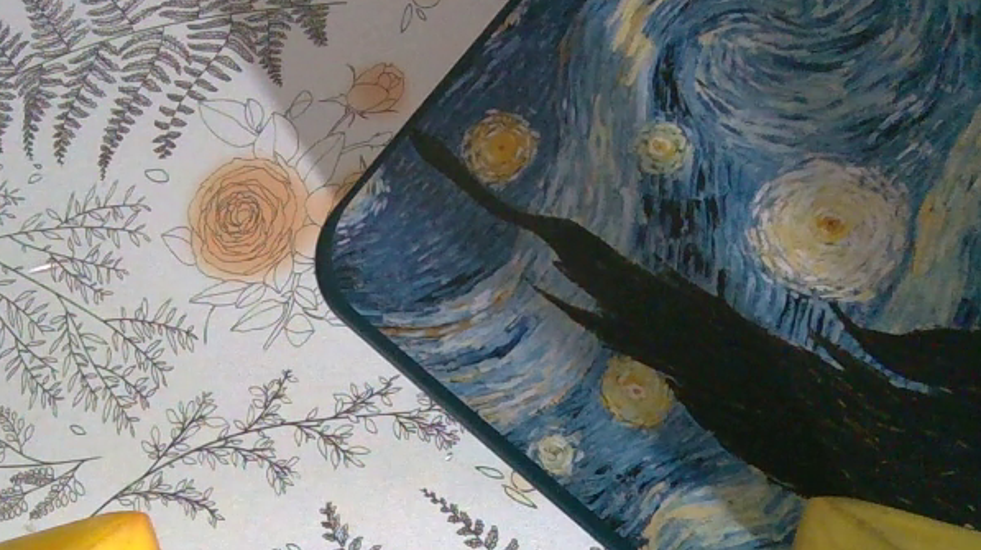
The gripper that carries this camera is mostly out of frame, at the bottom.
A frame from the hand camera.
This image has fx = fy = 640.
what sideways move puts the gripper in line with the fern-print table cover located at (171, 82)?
It's 102 millimetres to the left.
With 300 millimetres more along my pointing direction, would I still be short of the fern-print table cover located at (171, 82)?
No.
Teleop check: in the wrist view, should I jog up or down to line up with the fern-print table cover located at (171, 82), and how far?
Go 45 millimetres up.
